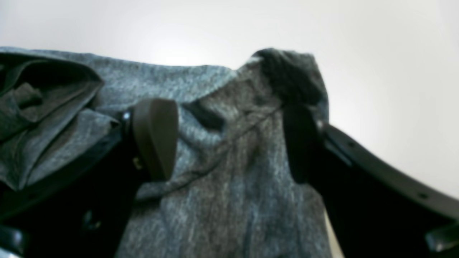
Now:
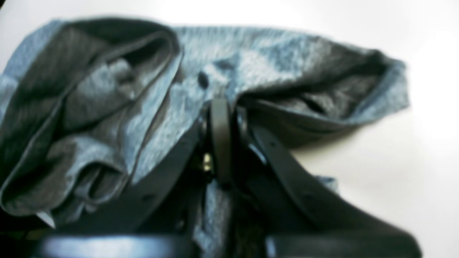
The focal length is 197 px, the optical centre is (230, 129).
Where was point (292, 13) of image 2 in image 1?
[204, 51]
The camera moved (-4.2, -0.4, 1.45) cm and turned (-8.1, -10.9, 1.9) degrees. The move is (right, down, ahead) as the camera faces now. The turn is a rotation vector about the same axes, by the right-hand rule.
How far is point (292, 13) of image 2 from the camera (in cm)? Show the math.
Same point in image 1: (204, 51)
Lens distortion: small
Corrected for the turn = (204, 51) rotated by (8.1, 10.9, -1.9) degrees = (238, 18)
Disparity in x = 238 - 292 = -54 px
Pixels from centre = 238 - 230 = 8 px
Depth = (focal length × move right - pixels from centre × move ahead) / disparity = (197 × (-4.2) - 8 × 1.45) / (-54) = (-827.4 - 11.6) / (-54) = -839 / (-54) = 15.5 cm
